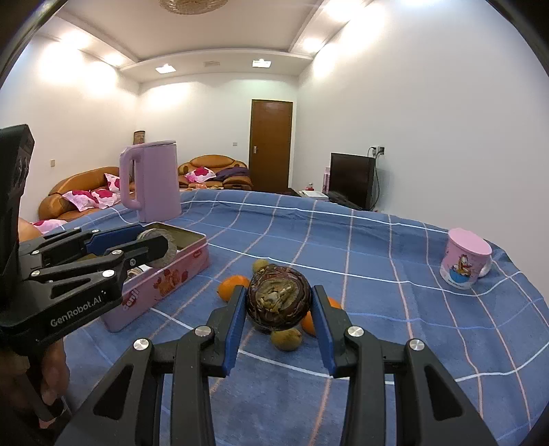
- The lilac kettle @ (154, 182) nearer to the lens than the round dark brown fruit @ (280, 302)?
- no
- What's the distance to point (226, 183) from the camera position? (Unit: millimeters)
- 3258 mm
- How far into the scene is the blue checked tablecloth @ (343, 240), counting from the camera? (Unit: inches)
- 16.5 in
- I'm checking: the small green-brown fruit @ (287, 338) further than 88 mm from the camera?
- yes
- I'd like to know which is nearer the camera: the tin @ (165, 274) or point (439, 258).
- the tin @ (165, 274)
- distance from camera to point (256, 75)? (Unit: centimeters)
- 350.4 cm
